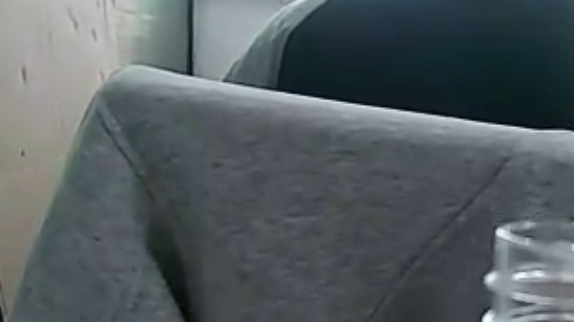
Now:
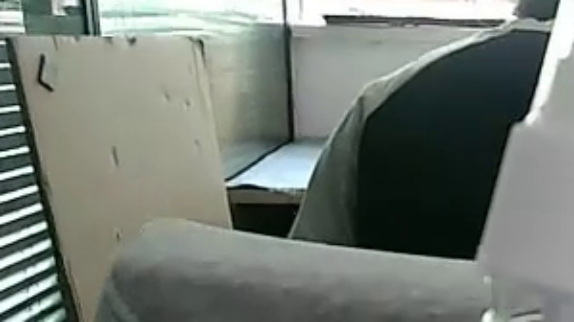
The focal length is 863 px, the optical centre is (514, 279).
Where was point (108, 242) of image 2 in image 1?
[14, 158]
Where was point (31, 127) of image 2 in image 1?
out of view
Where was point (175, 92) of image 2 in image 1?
[84, 21]
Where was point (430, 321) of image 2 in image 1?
[355, 138]
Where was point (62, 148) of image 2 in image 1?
out of view
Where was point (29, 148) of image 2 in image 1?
out of view
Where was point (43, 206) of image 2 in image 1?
out of view
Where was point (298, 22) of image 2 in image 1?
out of view
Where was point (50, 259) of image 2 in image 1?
out of view
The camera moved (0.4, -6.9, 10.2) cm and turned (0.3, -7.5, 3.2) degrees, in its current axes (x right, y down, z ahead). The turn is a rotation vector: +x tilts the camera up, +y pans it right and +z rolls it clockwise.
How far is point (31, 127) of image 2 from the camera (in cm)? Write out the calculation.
Same point in image 1: out of view, so can't triangulate
Depth by eye ≈ 87.0 cm
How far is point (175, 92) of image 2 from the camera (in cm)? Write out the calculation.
Same point in image 1: (84, 21)
Lens distortion: small
With the camera's turn undone = (84, 21) rotated by (-0.3, 7.5, -3.2) degrees = (205, 60)
Disparity in y = 60 − 92 = -32 px
Pixels from centre = 60 − 279 = -219 px
Depth = (focal length × move down − pixels from centre × move ahead) ÷ disparity = (863 × (-6.9) − (-219) × 10.2) ÷ (-32) = (-5954.7 − (-2233.8)) ÷ (-32) = -3720.9 ÷ (-32) = 116.3 cm
